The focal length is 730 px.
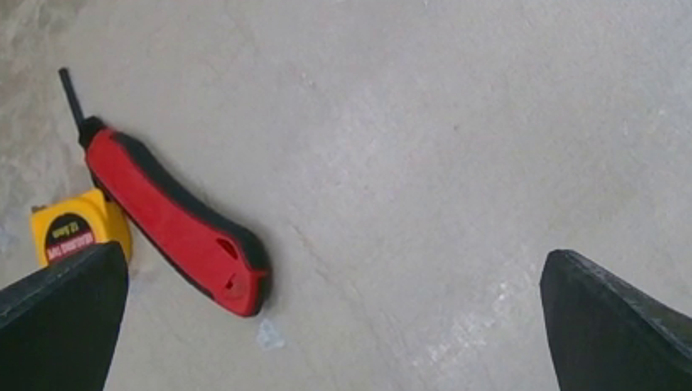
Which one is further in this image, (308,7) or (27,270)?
(27,270)

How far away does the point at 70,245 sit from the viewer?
42.5cm

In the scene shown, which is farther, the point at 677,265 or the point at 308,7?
the point at 308,7

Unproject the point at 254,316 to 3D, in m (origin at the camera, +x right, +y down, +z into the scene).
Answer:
(-0.049, 0.064, 0.399)

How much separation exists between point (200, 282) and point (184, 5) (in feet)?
0.510

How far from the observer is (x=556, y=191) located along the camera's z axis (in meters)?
0.328

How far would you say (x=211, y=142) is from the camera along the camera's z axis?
1.334 ft

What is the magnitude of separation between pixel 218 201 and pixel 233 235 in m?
0.032

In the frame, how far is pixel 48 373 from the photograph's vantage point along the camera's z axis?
11.5 centimetres

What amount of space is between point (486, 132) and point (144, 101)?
20.4cm

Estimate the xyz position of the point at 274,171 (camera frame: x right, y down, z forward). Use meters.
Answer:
(-0.038, -0.014, 0.390)

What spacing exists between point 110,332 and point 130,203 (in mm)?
277

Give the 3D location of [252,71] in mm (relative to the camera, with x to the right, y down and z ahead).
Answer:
(-51, -68, 393)

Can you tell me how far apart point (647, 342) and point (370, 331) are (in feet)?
0.925

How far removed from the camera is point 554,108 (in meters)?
0.326

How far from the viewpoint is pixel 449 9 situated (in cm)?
34.4

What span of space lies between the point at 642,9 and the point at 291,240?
0.205 meters

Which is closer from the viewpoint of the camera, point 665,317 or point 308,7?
point 665,317

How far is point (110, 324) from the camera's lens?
5.61 inches

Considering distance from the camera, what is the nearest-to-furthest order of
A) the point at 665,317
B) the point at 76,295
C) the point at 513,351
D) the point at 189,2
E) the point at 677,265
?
the point at 665,317
the point at 76,295
the point at 677,265
the point at 513,351
the point at 189,2

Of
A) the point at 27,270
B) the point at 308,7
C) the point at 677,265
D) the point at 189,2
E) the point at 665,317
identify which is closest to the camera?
the point at 665,317

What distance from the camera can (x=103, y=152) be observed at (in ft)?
1.371

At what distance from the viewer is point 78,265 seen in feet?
0.420
